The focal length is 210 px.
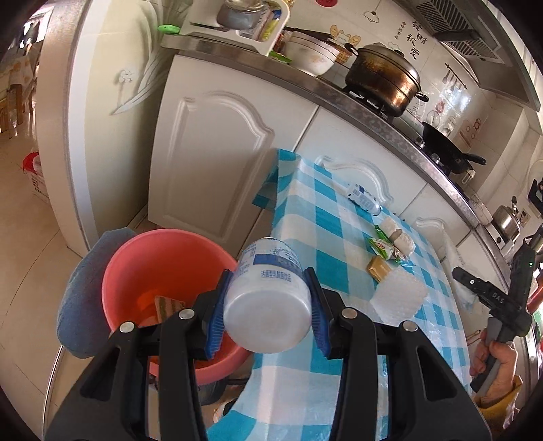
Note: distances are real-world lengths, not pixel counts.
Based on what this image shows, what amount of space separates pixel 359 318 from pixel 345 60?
3.453 feet

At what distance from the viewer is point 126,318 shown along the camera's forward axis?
26.9 centimetres

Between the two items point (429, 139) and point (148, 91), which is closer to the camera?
point (148, 91)

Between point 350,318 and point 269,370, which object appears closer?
point 350,318

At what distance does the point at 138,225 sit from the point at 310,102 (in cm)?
82.0

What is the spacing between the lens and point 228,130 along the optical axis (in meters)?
0.503

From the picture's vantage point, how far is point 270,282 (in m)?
0.081

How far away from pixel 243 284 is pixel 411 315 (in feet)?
0.749

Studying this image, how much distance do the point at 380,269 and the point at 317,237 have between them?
12.7 cm

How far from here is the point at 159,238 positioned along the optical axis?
29.2 cm

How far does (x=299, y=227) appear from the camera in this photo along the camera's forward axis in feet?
0.994

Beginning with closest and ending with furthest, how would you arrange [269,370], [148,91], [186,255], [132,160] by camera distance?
1. [269,370]
2. [186,255]
3. [148,91]
4. [132,160]

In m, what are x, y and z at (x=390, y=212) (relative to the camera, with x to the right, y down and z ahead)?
(0.378, -0.028, 0.568)

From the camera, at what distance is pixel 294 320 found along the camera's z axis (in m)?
0.079

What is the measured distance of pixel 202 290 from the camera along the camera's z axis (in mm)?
385

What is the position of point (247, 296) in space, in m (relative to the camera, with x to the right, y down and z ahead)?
(-0.008, 0.029, 0.077)

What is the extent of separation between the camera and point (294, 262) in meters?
0.107
